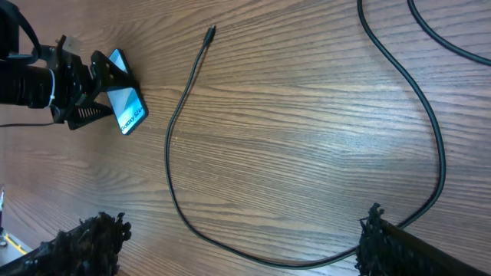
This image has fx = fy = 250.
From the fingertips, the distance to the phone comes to forty-one centimetres.
